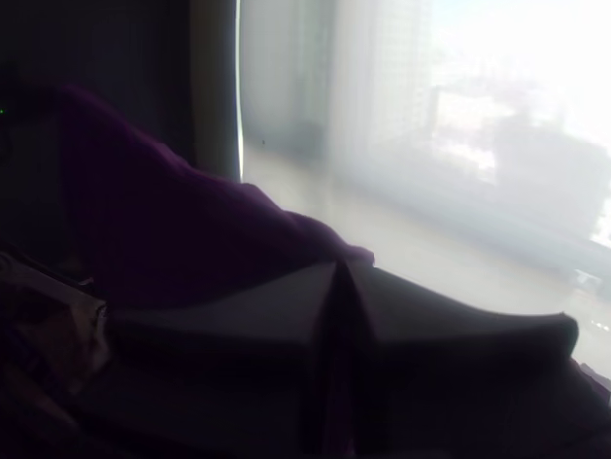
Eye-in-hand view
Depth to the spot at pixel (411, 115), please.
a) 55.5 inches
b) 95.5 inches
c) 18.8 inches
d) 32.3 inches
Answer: d
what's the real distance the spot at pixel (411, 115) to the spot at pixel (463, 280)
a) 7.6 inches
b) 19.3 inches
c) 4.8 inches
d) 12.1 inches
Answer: b
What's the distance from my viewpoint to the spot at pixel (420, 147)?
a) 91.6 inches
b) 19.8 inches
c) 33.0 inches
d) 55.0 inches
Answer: c
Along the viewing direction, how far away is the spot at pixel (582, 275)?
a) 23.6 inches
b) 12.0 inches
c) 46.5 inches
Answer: a
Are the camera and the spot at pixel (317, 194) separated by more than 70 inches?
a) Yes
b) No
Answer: b
